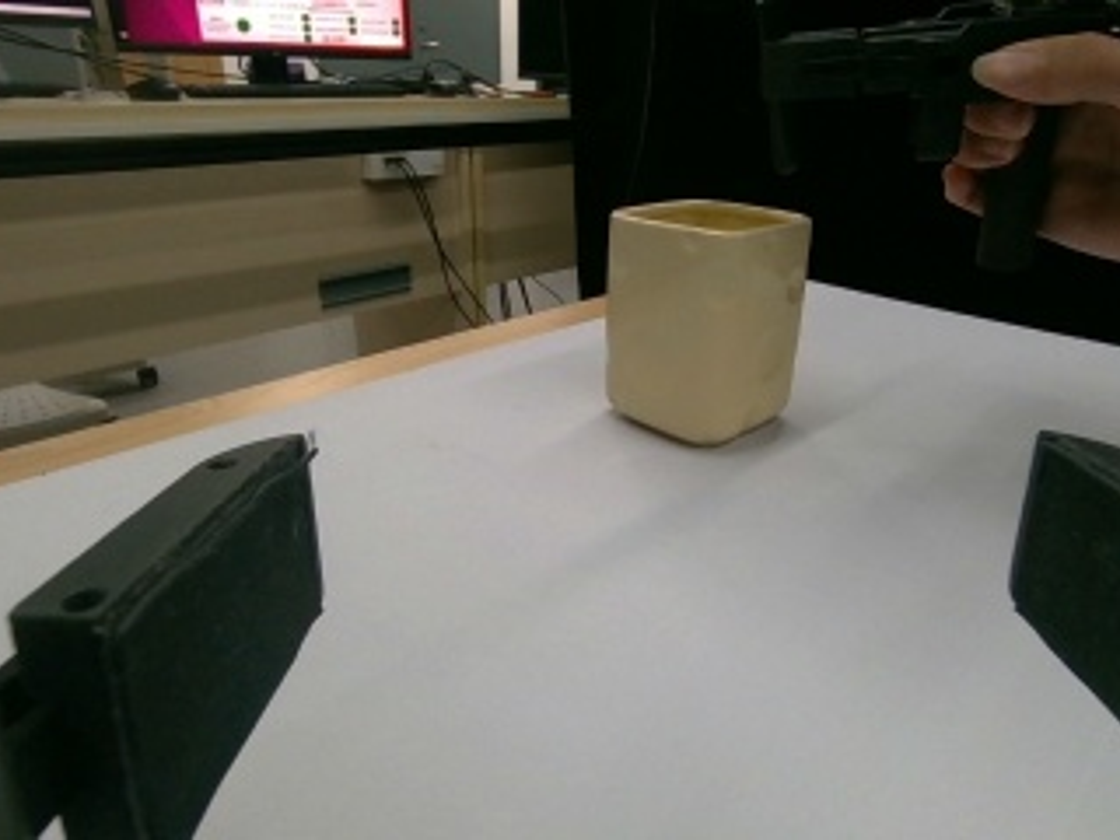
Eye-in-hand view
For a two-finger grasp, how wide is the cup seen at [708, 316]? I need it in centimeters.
~9.8 cm

